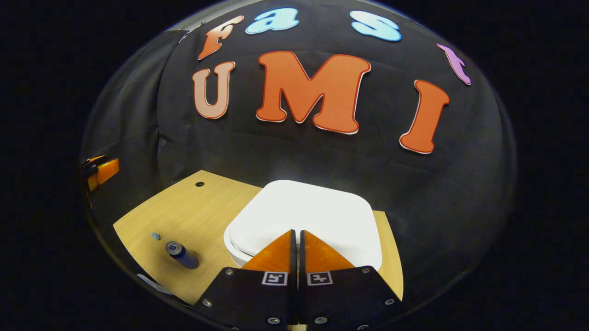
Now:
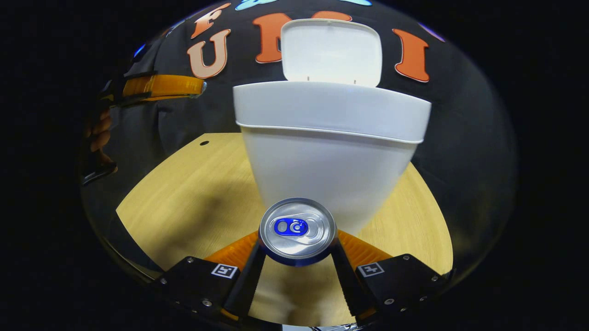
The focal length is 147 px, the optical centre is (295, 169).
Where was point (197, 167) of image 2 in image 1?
[190, 213]
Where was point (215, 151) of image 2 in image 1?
[210, 198]
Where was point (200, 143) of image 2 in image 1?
[196, 183]
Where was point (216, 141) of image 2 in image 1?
[212, 185]
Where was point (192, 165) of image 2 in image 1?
[186, 209]
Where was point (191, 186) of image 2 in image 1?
[184, 233]
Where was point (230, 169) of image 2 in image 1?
[220, 226]
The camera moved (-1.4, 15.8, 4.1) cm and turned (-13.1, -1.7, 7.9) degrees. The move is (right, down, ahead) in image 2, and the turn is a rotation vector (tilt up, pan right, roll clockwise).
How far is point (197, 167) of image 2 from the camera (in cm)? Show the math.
Same point in image 1: (190, 213)
Lens distortion: too large to triangulate
Depth by eye ≈ 46.9 cm
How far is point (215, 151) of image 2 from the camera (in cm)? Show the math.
Same point in image 1: (210, 198)
Lens distortion: too large to triangulate
Depth by eye ≈ 56.3 cm
